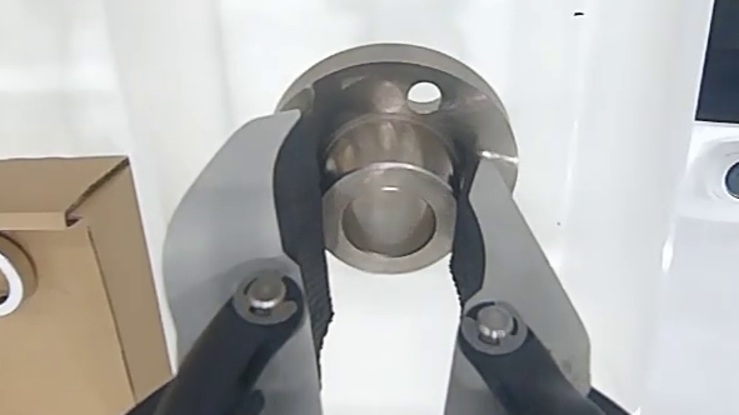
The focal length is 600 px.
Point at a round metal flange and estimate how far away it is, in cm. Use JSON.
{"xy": [398, 116], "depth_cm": 13.5}
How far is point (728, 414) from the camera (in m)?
1.165
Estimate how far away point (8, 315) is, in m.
0.356
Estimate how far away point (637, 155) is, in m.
0.303
